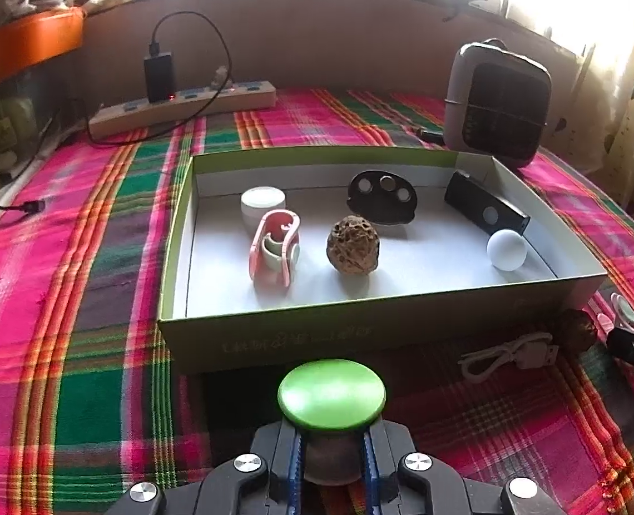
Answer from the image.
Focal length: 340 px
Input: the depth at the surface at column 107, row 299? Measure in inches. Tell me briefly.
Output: The depth is 6.5 inches.
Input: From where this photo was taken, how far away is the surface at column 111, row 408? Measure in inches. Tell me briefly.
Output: The surface at column 111, row 408 sits about 4.7 inches away.
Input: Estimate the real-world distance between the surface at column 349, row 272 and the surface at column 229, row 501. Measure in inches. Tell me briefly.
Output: Roughly 5.1 inches in a straight line.
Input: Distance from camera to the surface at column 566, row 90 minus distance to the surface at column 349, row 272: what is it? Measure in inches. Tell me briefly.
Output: The gap is 17.2 inches.
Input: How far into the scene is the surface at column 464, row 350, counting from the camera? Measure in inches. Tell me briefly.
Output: The depth is 6.0 inches.
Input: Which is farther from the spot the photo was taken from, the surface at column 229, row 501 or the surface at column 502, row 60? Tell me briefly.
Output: The surface at column 502, row 60, I'd say.
